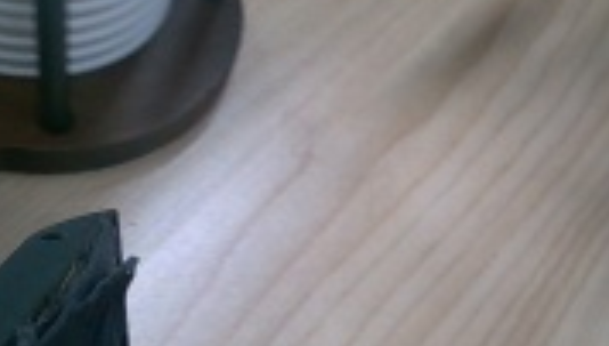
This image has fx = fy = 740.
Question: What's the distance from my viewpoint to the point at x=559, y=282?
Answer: 212 millimetres

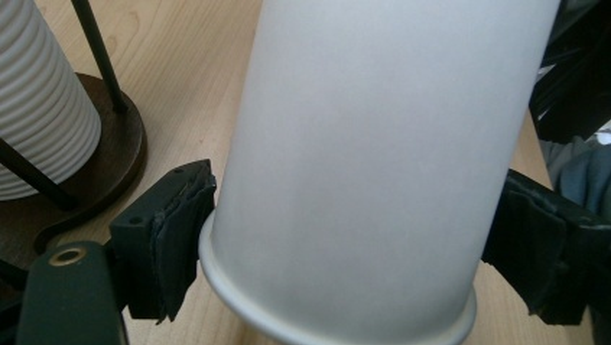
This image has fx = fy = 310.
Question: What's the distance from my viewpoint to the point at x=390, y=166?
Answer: 57 millimetres

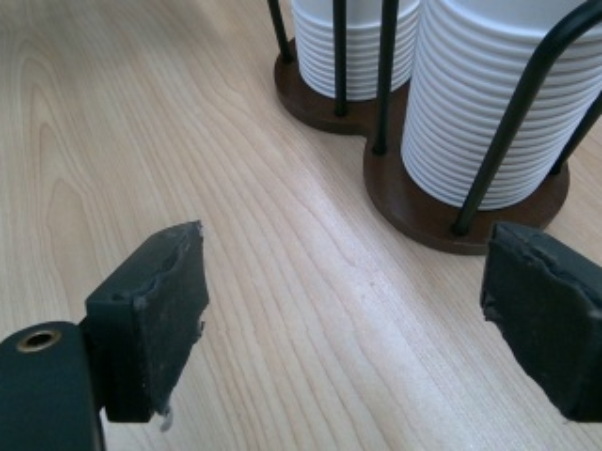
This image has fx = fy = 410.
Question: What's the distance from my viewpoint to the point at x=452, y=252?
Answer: 201 millimetres

